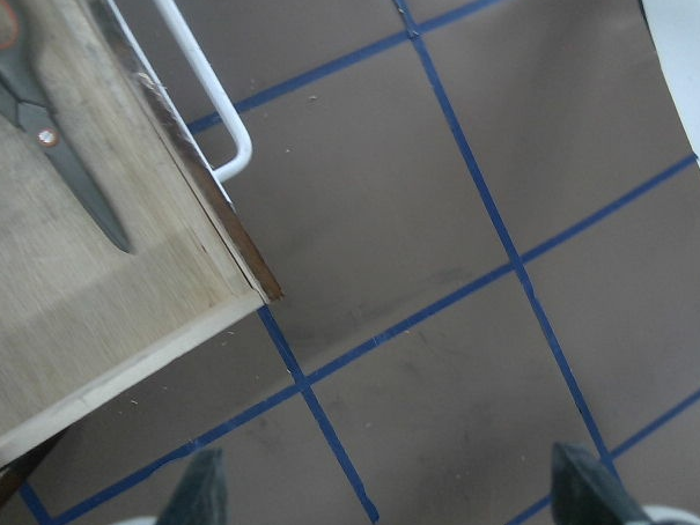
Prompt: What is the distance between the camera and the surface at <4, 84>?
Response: 30.6 centimeters

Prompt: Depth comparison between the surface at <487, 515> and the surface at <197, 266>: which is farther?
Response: The surface at <487, 515>

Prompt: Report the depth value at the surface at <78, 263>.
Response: 32.3 centimeters

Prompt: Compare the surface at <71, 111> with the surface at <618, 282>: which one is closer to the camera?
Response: The surface at <71, 111>

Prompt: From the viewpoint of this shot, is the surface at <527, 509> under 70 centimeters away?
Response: Yes

